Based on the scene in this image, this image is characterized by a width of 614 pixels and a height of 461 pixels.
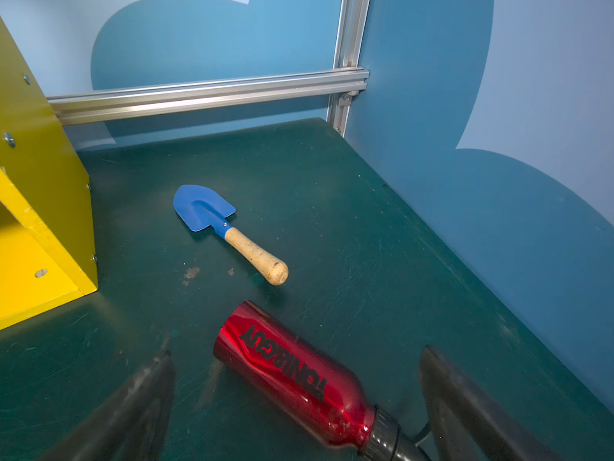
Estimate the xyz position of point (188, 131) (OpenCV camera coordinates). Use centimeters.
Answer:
(-21.6, -17.0, 45.1)

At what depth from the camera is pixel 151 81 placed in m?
0.377

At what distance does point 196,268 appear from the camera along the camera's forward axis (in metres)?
0.284

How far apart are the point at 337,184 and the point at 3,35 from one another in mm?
391

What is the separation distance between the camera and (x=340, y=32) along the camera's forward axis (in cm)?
44.2

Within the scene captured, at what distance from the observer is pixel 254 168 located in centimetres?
40.9

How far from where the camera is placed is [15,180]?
0.546 feet

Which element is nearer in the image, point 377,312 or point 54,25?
point 377,312

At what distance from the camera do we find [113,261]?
276mm

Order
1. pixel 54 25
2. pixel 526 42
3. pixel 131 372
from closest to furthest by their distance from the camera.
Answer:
pixel 131 372 → pixel 526 42 → pixel 54 25

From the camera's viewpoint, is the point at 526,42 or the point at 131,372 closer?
the point at 131,372

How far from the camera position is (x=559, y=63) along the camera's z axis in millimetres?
247

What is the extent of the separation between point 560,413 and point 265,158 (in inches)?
16.54

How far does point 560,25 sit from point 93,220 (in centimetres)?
52.6

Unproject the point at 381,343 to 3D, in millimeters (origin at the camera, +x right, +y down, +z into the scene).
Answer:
(68, 96, 254)

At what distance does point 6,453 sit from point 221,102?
402mm

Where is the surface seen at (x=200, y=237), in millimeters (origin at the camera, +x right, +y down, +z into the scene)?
(-129, 7, 310)

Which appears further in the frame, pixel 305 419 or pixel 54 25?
pixel 54 25

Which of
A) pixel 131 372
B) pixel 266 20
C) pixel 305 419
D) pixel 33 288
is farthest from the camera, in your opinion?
pixel 266 20

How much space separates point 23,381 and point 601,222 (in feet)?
1.662

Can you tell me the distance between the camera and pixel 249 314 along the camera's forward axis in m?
0.210

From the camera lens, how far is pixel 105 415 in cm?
6.5

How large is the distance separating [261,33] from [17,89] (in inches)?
12.67
